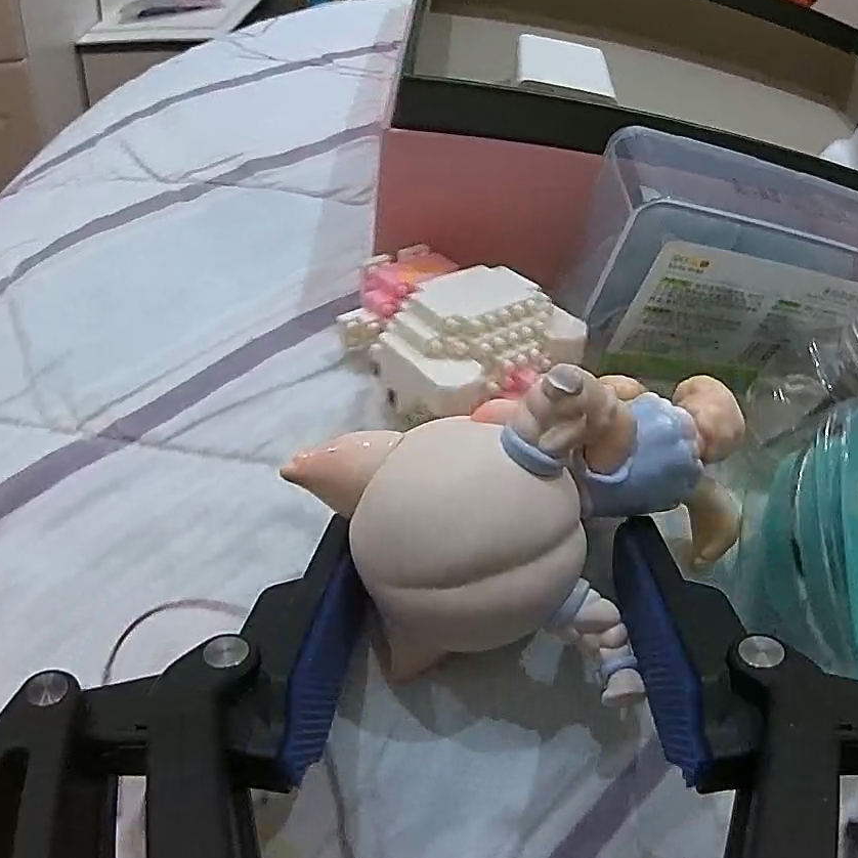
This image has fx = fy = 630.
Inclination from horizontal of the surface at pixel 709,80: 2 degrees
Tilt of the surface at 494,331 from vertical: 82 degrees
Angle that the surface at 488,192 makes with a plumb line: 1 degree
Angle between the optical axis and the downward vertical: 34 degrees
